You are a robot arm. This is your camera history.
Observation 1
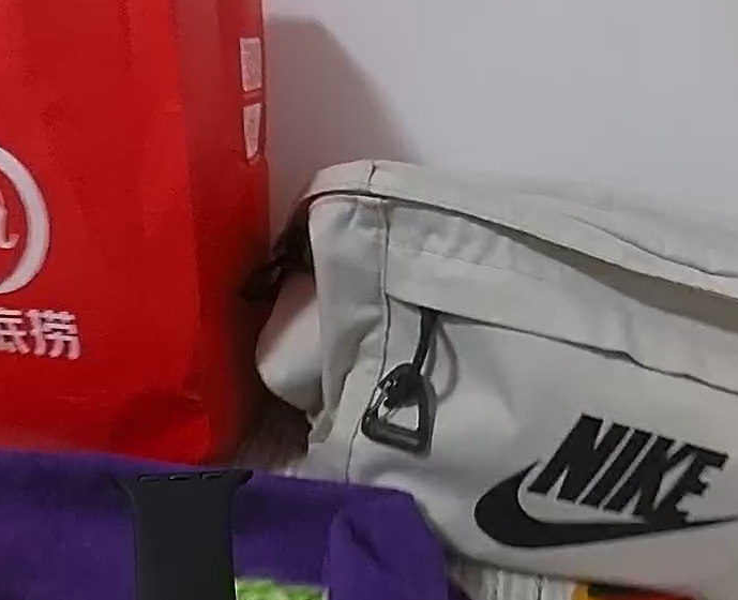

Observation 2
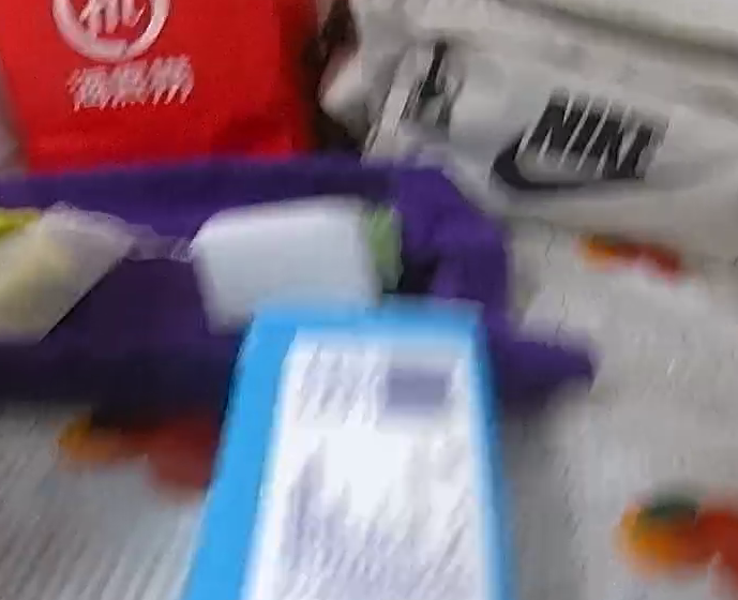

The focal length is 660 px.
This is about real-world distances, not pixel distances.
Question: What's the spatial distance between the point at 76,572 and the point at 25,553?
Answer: 2.6 centimetres.

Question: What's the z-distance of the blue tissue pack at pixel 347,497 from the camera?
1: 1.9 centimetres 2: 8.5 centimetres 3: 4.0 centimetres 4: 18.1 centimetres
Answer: 4: 18.1 centimetres

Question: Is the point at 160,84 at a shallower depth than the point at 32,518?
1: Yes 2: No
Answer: 2: No

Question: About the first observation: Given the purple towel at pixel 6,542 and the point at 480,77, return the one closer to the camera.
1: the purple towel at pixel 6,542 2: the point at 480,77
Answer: 1: the purple towel at pixel 6,542

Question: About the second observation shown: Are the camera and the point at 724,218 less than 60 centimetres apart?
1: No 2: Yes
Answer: 2: Yes

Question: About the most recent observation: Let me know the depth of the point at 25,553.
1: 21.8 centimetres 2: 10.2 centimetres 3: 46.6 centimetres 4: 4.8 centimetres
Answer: 1: 21.8 centimetres

